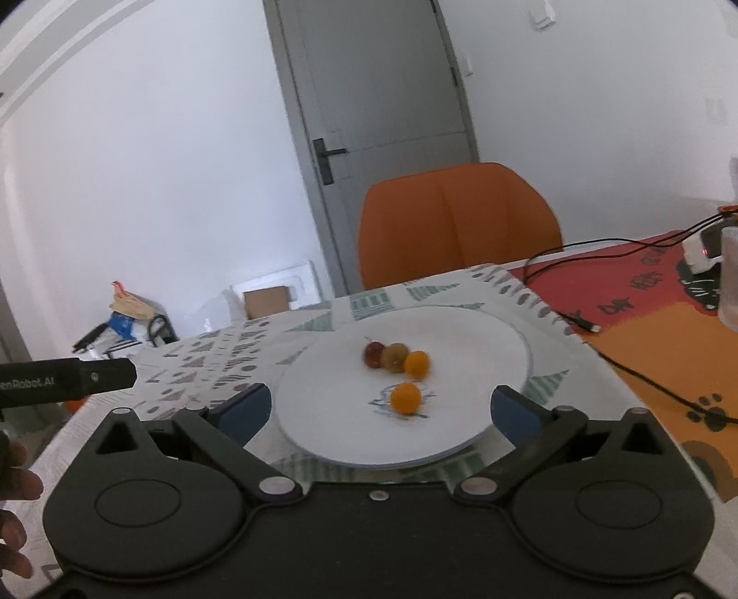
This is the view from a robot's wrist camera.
does the spot at pixel <630, 253> exceed 13 inches in distance from the camera
[A] No [B] Yes
[B]
What's the range from the camera to the spot at pixel <382, 118>?
[A] 33 inches [B] 60 inches
[B]
I want the one farther from the camera, the spot at pixel <593, 79> or the spot at pixel <407, 155>.
[A] the spot at pixel <407, 155> [B] the spot at pixel <593, 79>
[A]
i need the depth for the spot at pixel <548, 223>
[A] 28 inches [B] 41 inches
[A]
Is the spot at pixel <167, 66> at less than 40 inches from the camera?
[A] Yes [B] No
[B]
Tell me if the spot at pixel <507, 530> is beyond 3 inches from the camera.
[A] Yes [B] No
[B]
Quick check: how far is the spot at pixel <548, 223> from the spot at pixel <167, 66>?
[A] 79 inches [B] 45 inches
[A]
